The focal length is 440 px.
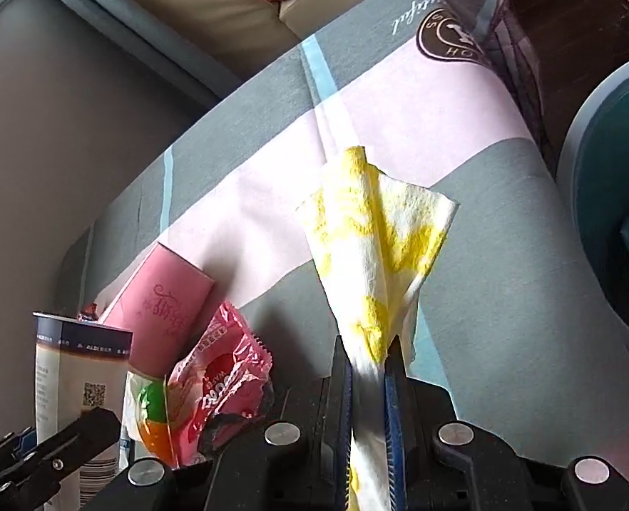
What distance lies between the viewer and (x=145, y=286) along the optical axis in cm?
29.1

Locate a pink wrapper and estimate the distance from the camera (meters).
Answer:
(221,373), 0.253 meters

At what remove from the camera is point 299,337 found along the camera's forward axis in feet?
0.82

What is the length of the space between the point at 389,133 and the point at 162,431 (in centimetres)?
24.1

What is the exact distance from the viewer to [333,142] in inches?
11.81

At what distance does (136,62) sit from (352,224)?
3.878 feet

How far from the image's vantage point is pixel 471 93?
0.769ft

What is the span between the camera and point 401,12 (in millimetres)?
314

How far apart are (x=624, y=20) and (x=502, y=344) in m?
0.94

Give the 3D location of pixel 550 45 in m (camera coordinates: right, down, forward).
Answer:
(0.518, -0.474, 0.795)

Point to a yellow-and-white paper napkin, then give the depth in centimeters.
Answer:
(374,252), 11.1 centimeters

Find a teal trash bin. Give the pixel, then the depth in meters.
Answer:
(602, 181), 0.265 meters

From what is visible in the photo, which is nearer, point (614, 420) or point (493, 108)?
point (614, 420)

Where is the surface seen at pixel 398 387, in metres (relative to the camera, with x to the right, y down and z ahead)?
(0.018, 0.029, 0.093)

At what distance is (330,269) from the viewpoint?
0.12 meters

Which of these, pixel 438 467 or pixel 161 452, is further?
pixel 161 452

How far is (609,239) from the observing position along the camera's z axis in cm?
30.8

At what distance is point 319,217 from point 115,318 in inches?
8.85

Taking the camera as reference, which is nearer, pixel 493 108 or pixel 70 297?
pixel 493 108

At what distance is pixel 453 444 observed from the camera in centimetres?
7.2
